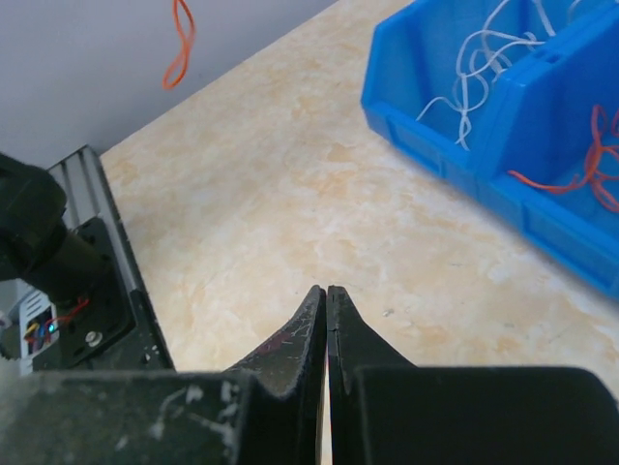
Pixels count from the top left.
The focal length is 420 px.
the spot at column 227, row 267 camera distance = 40.9 cm
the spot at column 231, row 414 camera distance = 3.2 cm
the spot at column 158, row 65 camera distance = 66.8 cm
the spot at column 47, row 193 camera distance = 38.8 cm
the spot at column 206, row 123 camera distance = 59.6 cm
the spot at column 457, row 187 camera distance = 32.7 cm
